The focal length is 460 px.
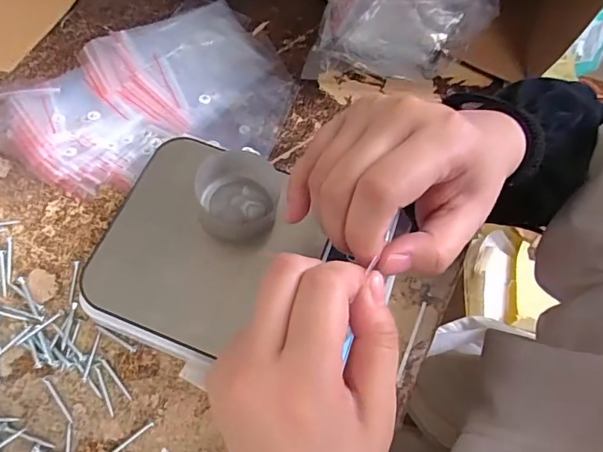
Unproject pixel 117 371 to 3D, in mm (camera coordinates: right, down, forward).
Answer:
(-121, 95, 289)

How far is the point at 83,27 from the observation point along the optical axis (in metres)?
0.417

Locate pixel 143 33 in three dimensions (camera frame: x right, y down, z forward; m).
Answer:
(-0.146, -0.176, 0.411)

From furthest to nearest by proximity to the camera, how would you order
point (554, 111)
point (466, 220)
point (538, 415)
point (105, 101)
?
point (105, 101) > point (554, 111) > point (538, 415) > point (466, 220)

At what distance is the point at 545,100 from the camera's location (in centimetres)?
31.1

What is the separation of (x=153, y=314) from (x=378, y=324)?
6.11 inches

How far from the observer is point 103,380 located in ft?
0.935

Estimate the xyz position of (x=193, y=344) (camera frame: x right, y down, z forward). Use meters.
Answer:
(-0.066, 0.071, 0.271)

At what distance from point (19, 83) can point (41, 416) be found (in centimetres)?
27.5

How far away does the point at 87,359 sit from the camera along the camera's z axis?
0.287 metres

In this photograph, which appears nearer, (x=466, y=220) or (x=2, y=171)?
(x=466, y=220)

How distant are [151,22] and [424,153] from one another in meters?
0.356

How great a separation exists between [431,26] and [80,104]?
0.315 m

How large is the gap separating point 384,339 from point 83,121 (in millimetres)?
305

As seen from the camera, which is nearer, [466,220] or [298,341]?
[298,341]

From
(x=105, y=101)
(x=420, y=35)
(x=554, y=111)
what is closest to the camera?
(x=554, y=111)

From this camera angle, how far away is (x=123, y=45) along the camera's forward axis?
0.401m

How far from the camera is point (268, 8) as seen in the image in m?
0.460

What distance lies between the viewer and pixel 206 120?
1.248 ft

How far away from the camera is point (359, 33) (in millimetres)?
435

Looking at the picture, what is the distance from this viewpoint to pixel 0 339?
0.289m

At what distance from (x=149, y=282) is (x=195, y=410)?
8.7 centimetres
